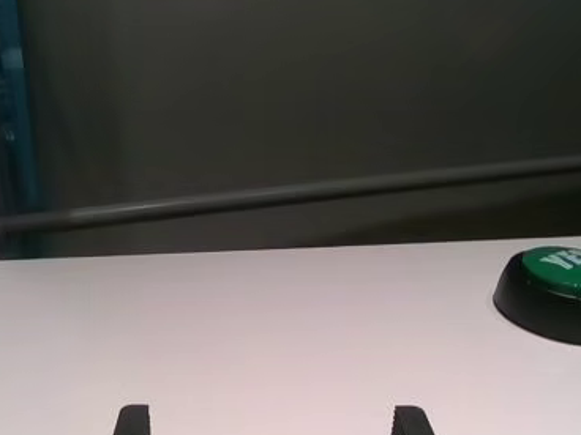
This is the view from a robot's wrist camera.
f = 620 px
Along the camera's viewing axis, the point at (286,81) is 92.2 centimetres out.
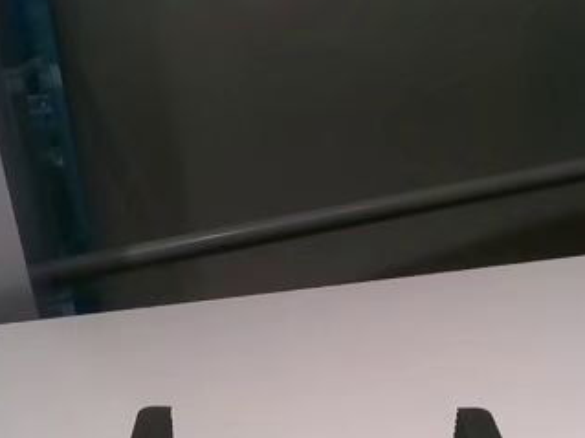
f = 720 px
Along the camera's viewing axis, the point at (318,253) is 95.9 centimetres out.
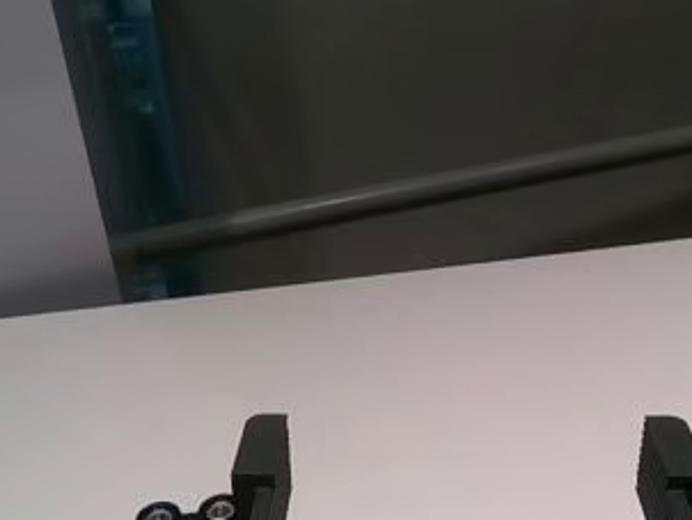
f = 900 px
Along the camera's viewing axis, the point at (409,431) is 34.4 centimetres out.
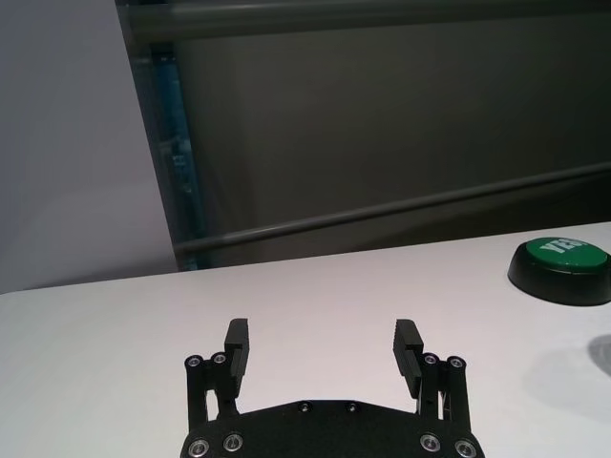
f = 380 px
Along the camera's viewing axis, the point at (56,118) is 39.5 centimetres out.
